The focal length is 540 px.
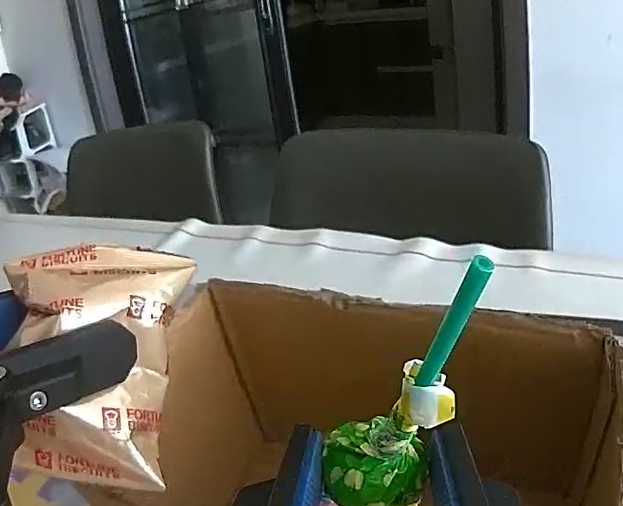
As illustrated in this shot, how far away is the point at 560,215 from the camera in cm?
128.6

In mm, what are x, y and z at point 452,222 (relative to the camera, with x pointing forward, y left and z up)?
(633, -170, 38)

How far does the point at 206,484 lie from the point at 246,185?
5.400 feet

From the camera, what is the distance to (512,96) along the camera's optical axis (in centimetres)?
119.1

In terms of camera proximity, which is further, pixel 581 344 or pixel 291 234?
pixel 291 234

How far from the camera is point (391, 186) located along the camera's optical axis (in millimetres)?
665

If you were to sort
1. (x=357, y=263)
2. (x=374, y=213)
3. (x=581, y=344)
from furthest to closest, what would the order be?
(x=374, y=213) → (x=357, y=263) → (x=581, y=344)

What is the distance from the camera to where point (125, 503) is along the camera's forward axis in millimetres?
190

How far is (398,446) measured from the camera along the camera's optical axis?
106 millimetres

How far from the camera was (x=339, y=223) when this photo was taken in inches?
27.56

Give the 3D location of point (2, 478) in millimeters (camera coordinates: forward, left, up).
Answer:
(84, 61, -41)

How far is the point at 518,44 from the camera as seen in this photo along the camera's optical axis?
3.679 feet

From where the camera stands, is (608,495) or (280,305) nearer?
(608,495)

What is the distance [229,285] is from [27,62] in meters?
2.142

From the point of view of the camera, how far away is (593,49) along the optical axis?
1042 mm

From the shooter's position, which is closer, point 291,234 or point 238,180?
point 291,234

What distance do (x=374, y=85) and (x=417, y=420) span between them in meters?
2.696

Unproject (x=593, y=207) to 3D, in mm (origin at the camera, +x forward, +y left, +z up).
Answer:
(1231, -714, 129)

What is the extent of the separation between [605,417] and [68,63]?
6.933ft

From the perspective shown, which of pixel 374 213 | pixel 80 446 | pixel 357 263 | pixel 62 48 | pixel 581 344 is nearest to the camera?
pixel 80 446

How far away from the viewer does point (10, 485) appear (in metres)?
0.384

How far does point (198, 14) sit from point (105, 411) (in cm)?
174.4

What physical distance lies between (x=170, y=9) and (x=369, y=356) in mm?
1723
